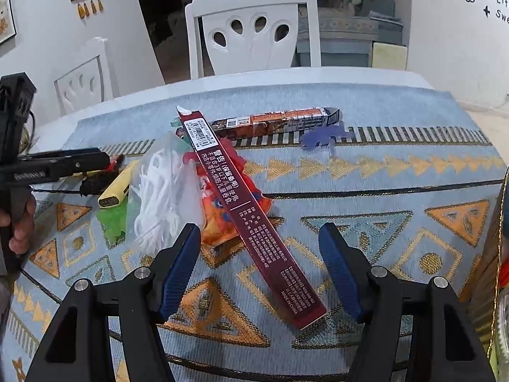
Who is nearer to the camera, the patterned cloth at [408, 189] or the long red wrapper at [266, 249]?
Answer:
The long red wrapper.
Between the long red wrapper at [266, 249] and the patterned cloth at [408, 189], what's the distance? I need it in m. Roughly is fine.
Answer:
0.13 m.
